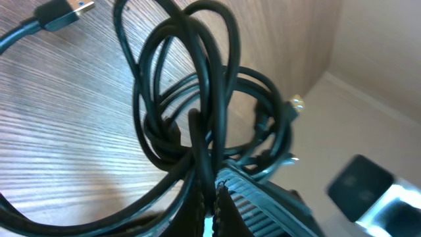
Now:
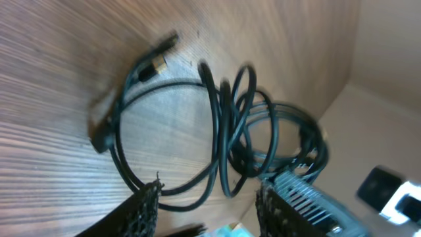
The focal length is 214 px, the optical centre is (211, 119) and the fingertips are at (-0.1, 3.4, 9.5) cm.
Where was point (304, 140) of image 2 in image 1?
[259, 118]
